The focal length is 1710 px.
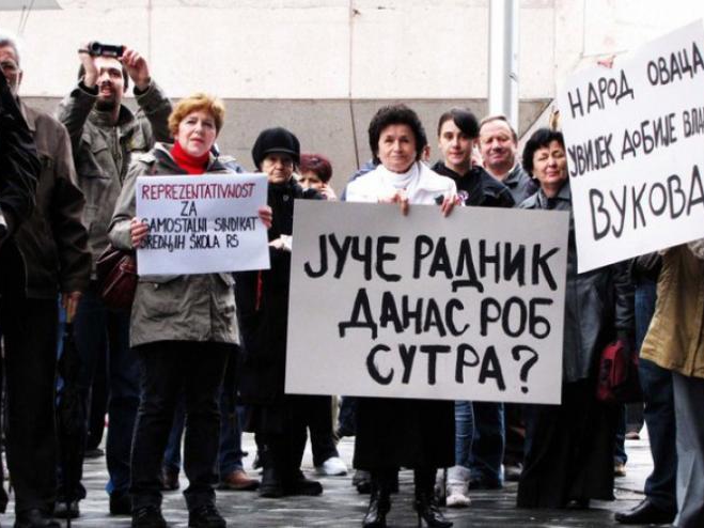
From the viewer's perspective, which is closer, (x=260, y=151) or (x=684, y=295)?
(x=684, y=295)

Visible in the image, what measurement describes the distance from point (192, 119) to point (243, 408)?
8.06 ft

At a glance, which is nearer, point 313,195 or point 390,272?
point 390,272

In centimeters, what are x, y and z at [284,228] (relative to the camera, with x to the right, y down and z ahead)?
(-36, -19, 910)

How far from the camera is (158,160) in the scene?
7760 mm

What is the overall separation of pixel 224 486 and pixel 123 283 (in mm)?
2210

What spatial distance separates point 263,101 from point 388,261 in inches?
339

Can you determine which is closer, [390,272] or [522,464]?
[390,272]

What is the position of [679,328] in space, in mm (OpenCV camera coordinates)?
(1315, 259, 6832)

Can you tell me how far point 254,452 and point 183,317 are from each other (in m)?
4.55

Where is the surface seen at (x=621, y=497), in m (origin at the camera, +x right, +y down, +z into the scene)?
(1.41, 1.22, 8.94)

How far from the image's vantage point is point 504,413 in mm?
10378

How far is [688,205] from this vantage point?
21.5 feet

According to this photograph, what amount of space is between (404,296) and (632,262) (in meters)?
1.02

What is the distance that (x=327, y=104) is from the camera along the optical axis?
15583 millimetres

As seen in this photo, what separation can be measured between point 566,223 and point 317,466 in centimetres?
359

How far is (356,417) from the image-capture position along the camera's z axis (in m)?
7.48

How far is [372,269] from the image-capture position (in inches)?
286

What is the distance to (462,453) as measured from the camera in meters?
8.67

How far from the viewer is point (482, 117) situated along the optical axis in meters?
15.3

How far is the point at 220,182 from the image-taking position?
7604mm
